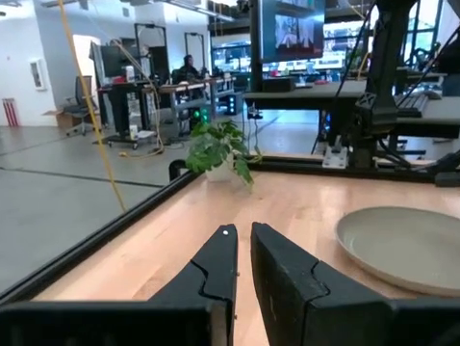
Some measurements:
Prompt: I'm aiming for the white plate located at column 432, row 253: left or right from here?
Response: right

Prompt: What vertical correction in the tool frame aligns the tool tip with the white plate?
Response: down 17.9 centimetres

Prompt: I need the approach-axis distance from the fingertips to the white plate.
Response: roughly 25.2 centimetres

